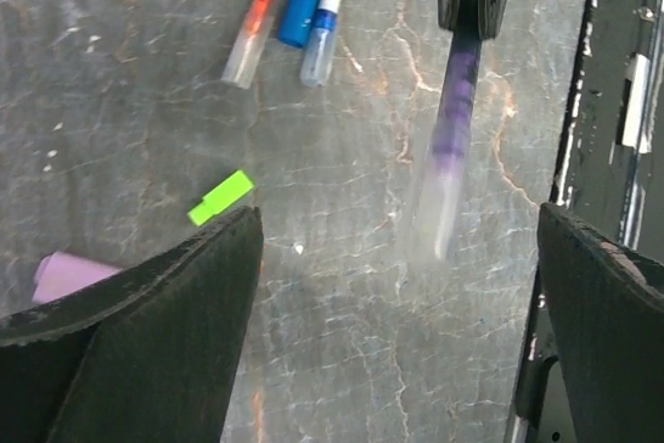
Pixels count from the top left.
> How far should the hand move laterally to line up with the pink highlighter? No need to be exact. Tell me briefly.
155 mm left.
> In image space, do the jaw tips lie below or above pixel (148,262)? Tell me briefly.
The jaw tips appear above pixel (148,262) in the shot.
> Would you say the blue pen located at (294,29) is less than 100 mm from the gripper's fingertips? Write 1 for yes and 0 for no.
0
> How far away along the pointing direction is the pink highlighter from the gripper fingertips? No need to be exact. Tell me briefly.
31 mm ahead.
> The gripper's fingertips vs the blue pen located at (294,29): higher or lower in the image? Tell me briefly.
The gripper's fingertips are lower in the image.
